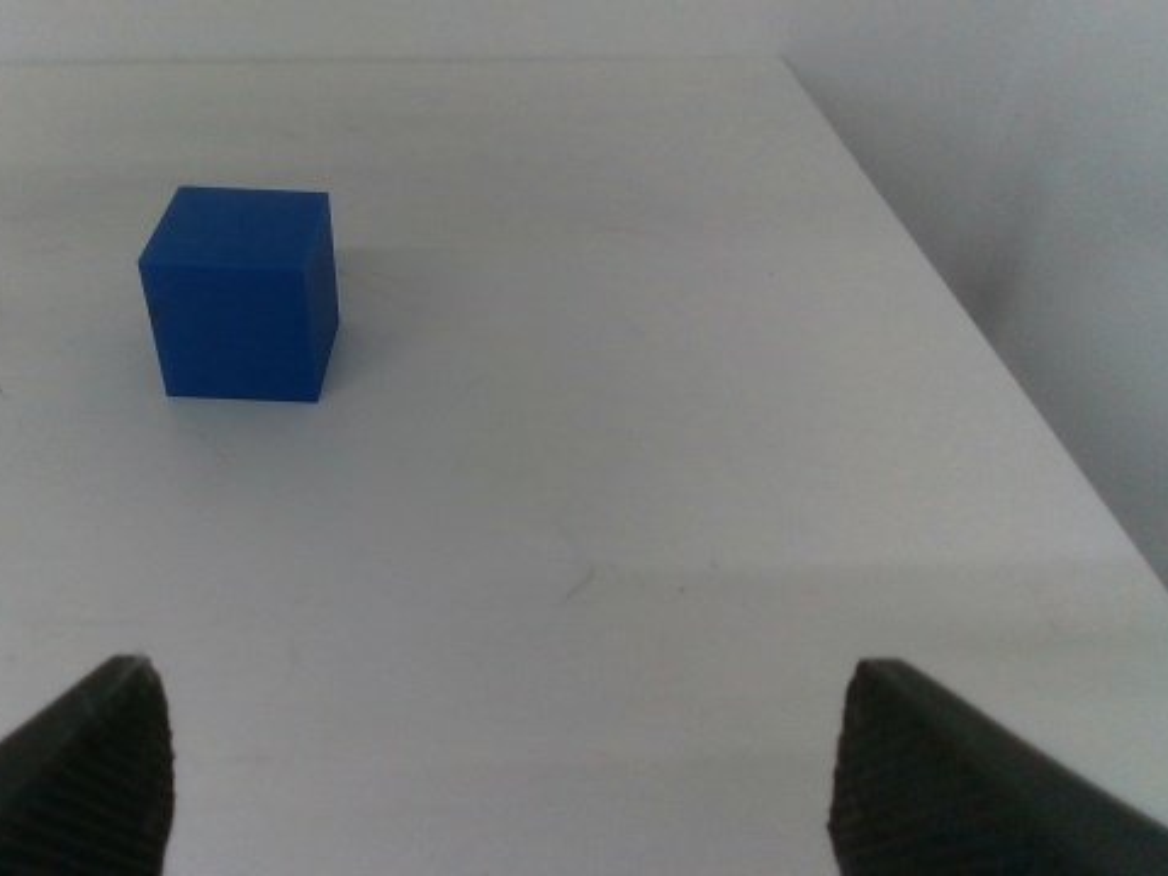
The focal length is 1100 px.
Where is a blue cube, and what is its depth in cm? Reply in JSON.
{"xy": [237, 293], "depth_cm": 34.0}
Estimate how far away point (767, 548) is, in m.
0.314
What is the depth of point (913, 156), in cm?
65.2
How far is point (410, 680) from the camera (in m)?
0.279
